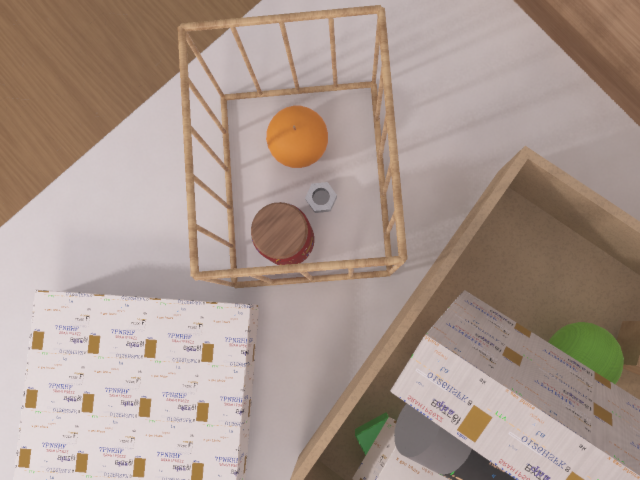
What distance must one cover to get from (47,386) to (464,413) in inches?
17.50

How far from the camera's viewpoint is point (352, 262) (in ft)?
1.840

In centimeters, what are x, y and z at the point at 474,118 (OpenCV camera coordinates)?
(18.3, -14.4, 77.7)

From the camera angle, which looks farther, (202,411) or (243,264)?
(243,264)

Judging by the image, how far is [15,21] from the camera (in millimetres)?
1562

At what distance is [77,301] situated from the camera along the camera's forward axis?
27.92 inches

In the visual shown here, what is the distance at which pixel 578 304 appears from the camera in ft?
2.442

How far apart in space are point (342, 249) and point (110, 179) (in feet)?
0.957

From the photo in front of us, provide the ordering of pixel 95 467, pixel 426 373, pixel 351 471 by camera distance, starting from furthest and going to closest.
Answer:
1. pixel 351 471
2. pixel 95 467
3. pixel 426 373

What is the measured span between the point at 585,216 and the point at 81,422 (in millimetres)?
574

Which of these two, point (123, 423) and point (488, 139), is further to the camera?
point (488, 139)

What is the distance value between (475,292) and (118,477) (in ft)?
1.433

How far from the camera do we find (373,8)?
0.585 metres

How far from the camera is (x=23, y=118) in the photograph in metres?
1.535

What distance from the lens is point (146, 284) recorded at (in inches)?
30.46

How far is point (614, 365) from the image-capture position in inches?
26.12

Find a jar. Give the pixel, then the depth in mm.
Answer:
(282, 234), 674 mm

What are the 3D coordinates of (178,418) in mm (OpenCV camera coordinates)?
(-149, 188, 690)
